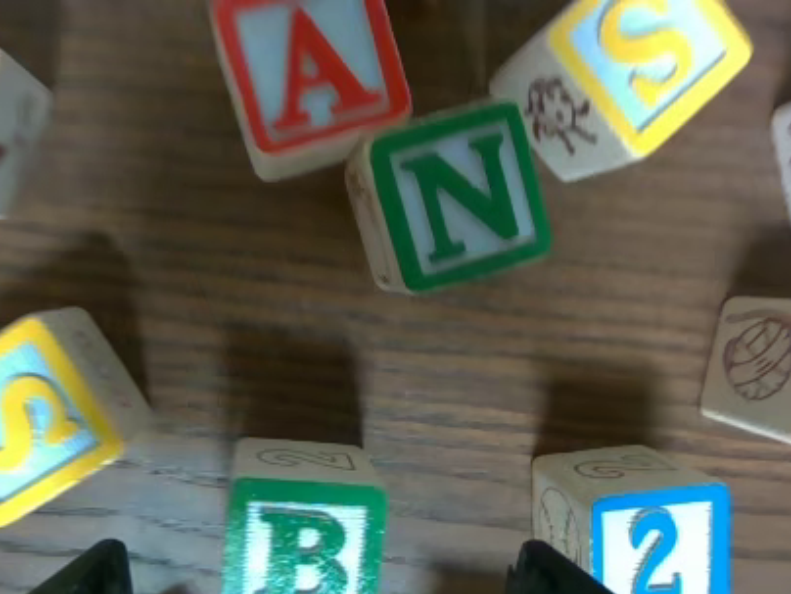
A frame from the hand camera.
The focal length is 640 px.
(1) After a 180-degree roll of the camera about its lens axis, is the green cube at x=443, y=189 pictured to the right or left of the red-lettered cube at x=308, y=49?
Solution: left
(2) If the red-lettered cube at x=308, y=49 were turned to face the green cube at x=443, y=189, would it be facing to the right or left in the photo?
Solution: right
